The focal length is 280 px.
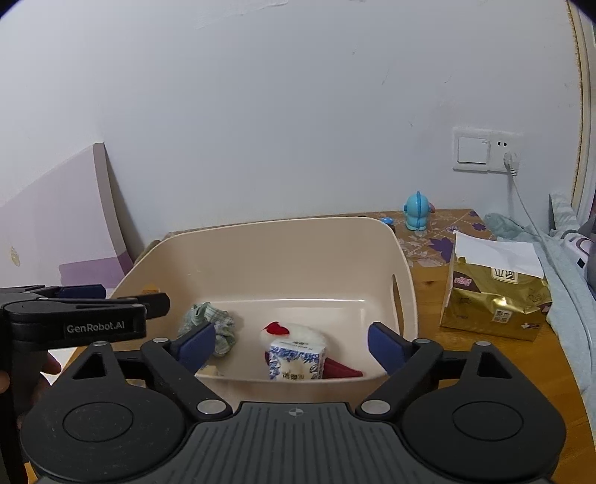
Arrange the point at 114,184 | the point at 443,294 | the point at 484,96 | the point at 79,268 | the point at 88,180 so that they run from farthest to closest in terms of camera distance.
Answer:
the point at 79,268 > the point at 114,184 > the point at 88,180 > the point at 484,96 > the point at 443,294

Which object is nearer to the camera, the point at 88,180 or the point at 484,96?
the point at 484,96

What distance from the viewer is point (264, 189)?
0.573m

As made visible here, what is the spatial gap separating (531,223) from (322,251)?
58.6 centimetres

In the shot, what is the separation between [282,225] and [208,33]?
432mm

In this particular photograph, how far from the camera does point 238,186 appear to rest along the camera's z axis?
0.576 metres

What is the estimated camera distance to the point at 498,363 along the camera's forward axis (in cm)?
6.8

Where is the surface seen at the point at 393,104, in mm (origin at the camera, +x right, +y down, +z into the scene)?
(182, -292, 433)

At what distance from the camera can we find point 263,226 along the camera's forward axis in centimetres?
33.1

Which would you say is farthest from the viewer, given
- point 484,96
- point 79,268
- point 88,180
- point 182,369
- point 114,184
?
point 79,268

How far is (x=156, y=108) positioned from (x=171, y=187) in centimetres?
19.4

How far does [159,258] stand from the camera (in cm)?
34.0

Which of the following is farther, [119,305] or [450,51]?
[450,51]

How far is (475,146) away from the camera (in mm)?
441

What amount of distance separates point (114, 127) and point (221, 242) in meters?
0.483

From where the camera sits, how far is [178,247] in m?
0.356

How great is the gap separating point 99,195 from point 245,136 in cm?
38.9

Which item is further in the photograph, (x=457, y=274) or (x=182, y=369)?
(x=457, y=274)

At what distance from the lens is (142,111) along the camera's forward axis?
1.601 feet

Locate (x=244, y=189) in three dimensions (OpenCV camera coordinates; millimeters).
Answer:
(-111, -156, 578)

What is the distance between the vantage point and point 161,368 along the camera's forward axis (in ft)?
0.235

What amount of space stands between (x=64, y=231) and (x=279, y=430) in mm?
890

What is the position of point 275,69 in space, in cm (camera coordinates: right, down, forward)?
(-3.8, -35.5, 42.4)
